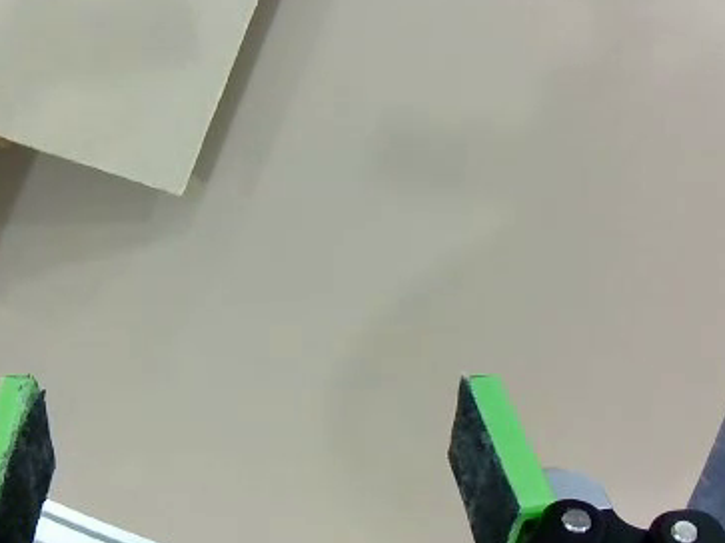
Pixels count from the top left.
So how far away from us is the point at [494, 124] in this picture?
Depth: 389 mm.

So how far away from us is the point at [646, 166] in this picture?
Depth: 400 mm.

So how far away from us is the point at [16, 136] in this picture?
Depth: 290 mm.

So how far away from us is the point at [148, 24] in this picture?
Depth: 315 mm.

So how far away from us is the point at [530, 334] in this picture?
Depth: 401 mm.

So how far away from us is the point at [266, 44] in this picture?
Depth: 373 mm.

